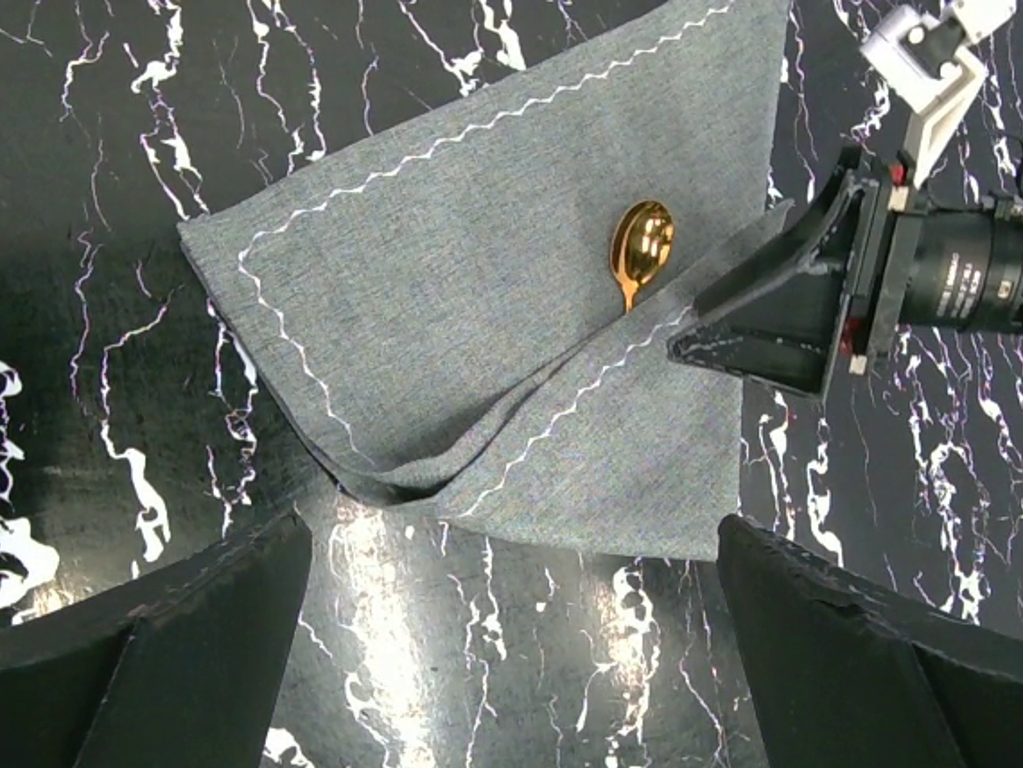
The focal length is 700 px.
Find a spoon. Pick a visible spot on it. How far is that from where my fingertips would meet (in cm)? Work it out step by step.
Where the fingertips would meet: at (517, 528), depth ≈ 14.9 cm
Spoon: at (641, 243), depth ≈ 42.0 cm
Forward = object depth − fingertip depth = 42.0 − 14.9 = 27.1 cm
Right of the fingertips ≈ 7.1 cm
Down from the fingertips ≈ -13.6 cm
Straight-line distance = √(forward² + right² + down²) = √(27.1² + 7.1² + (-13.6)²) = 31.1 cm
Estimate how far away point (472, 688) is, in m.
0.39
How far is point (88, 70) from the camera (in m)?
0.32
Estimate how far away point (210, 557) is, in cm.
11.0
